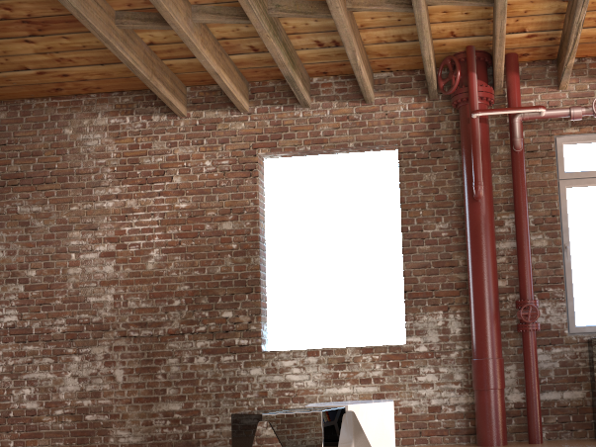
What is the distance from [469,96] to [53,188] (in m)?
3.96

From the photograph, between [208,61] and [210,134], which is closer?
[208,61]

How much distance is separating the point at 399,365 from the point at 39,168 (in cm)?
386

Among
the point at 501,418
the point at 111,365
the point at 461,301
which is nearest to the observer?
the point at 501,418

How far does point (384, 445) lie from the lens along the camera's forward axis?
5128mm

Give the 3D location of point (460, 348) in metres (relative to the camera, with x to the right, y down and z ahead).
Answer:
(1.42, 1.09, 7.49)

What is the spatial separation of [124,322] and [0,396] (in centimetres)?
129

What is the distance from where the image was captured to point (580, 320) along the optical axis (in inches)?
291

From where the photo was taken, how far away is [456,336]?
7508 millimetres

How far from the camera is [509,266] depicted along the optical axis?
24.6ft

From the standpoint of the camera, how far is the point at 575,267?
7.47 metres

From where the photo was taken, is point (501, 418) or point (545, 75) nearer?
point (501, 418)

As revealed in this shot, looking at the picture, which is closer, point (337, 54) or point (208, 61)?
point (208, 61)

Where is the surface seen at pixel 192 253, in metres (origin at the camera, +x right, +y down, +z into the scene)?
(-0.95, 0.28, 8.14)

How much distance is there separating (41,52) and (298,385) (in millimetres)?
3561

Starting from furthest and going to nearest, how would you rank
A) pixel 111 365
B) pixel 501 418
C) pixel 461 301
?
pixel 111 365
pixel 461 301
pixel 501 418

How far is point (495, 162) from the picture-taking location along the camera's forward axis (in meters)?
7.68

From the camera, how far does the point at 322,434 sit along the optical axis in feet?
14.7

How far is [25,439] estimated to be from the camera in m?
8.18

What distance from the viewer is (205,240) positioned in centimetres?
813

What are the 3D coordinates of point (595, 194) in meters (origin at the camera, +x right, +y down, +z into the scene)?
(2.65, -0.26, 7.54)

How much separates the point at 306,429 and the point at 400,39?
12.8 ft

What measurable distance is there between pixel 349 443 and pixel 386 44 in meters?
3.48
